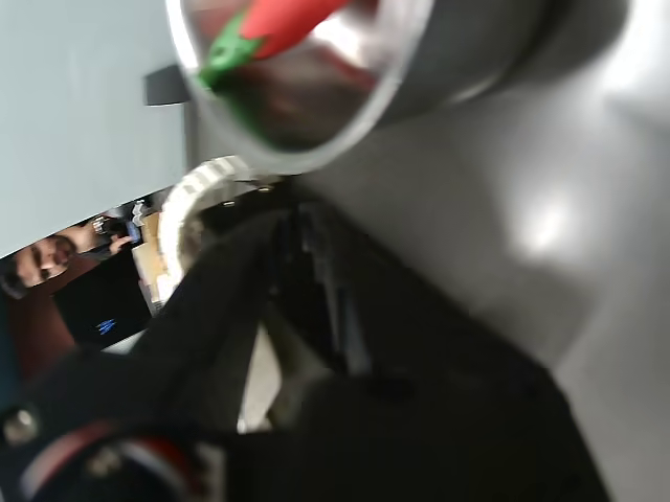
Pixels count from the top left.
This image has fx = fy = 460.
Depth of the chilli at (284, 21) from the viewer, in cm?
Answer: Estimated at 21.3 cm.
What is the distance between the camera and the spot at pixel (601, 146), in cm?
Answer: About 16.5 cm from the camera.
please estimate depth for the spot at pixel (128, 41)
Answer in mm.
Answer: Approximately 413 mm.
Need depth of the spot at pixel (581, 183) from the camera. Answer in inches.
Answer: 7.2 in.
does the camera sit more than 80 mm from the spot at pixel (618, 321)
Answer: Yes
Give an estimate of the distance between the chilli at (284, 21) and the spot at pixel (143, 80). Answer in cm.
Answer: Best guess: 31.6 cm.
